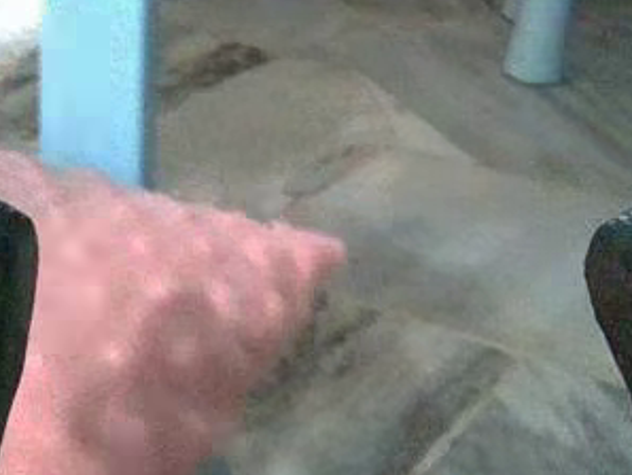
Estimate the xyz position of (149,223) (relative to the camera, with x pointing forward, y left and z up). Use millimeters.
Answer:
(267, 53, 4)

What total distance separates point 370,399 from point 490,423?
115 millimetres

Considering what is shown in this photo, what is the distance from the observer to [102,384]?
0.204 meters

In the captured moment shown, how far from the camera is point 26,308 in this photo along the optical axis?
0.337 feet

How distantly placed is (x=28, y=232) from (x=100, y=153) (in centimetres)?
23.9

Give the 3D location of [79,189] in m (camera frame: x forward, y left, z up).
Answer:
(0.281, 0.079, 0.015)

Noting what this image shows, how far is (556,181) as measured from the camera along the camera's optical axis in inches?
40.30

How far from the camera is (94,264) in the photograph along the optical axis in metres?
0.241

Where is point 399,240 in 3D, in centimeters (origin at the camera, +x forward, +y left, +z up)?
(94.2, -8.9, -0.4)

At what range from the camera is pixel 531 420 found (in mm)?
842

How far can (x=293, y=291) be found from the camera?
258mm

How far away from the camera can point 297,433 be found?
32.24 inches

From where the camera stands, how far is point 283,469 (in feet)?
2.601

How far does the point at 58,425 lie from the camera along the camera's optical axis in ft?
0.625

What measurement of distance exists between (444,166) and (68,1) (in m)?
0.770
